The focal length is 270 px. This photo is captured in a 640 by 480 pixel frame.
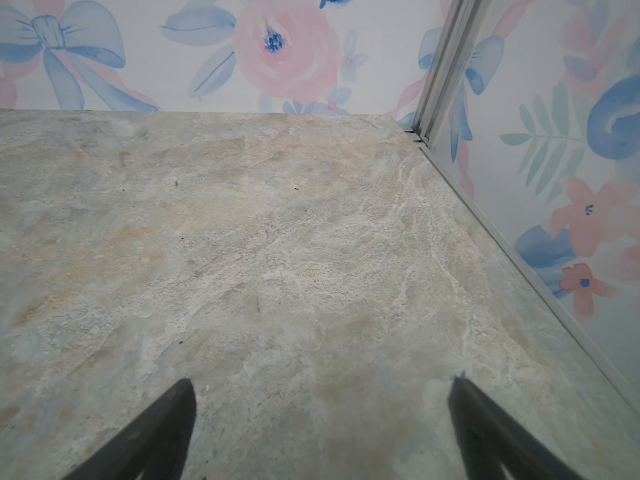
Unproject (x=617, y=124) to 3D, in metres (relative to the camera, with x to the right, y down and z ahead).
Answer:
(0.260, -0.095, 0.233)

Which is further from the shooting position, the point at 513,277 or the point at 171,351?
the point at 513,277

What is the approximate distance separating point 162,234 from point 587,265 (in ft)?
1.313

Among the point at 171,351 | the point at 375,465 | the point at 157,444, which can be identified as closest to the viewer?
the point at 157,444

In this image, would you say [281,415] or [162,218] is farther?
[162,218]

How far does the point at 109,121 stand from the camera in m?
0.343

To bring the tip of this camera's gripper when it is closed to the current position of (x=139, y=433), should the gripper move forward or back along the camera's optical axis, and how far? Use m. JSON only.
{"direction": "back", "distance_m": 0.024}

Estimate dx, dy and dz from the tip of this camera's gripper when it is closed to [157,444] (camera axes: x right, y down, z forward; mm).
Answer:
(-44, 1, -22)

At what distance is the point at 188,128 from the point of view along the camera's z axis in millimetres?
350

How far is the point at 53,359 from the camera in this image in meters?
0.161

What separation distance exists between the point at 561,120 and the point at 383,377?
306mm

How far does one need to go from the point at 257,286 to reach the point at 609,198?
321 millimetres

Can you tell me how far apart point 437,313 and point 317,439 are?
0.398 feet

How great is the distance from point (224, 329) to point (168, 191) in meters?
0.157

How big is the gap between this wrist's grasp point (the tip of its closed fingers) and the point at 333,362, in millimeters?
87

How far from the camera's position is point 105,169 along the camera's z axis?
28.1cm

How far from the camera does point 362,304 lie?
0.207 m

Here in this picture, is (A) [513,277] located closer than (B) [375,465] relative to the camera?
No

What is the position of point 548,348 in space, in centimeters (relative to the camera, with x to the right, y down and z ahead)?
(17.1, 7.6, 19.9)

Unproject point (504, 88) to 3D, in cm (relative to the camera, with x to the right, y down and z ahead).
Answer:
(23.2, -17.9, 33.6)

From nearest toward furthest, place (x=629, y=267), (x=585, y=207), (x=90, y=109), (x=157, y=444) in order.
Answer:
(x=157, y=444), (x=629, y=267), (x=585, y=207), (x=90, y=109)

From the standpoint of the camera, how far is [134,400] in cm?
15.2

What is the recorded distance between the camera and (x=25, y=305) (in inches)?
7.11

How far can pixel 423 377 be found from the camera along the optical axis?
175mm

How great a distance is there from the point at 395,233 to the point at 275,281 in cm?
12.5

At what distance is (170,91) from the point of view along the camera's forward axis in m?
0.374

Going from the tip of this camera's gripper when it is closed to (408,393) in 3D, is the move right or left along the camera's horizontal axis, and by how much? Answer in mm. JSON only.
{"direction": "right", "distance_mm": 56}
